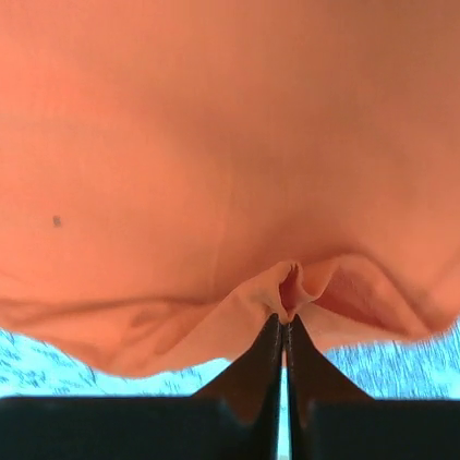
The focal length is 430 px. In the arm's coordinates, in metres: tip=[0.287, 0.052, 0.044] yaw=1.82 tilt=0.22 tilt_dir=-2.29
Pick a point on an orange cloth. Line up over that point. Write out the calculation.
Orange cloth: at (170, 171)
Where the gripper would land: (289, 293)
Gap right in the picture ≈ -0.045 m
Gap up in the picture ≈ 0.037 m
Picture right, in the arm's axes = (cos(yaw), sin(yaw)) = (cos(1.82), sin(1.82)) = (-0.247, 0.969)
Picture up, in the arm's axes = (-sin(yaw), cos(yaw)) = (-0.969, -0.247)
Move = gap right * picture right + gap up * picture up = -0.045 * (-0.247, 0.969) + 0.037 * (-0.969, -0.247) = (-0.025, -0.053) m
Goal = tip + move = (0.287, 0.052) + (-0.025, -0.053) = (0.262, -0.001) m
Length of the move = sqrt((-0.025)^2 + (-0.053)^2) = 0.059 m
Lined up to begin with (within 0.02 m)? 0.059 >= 0.02, so no
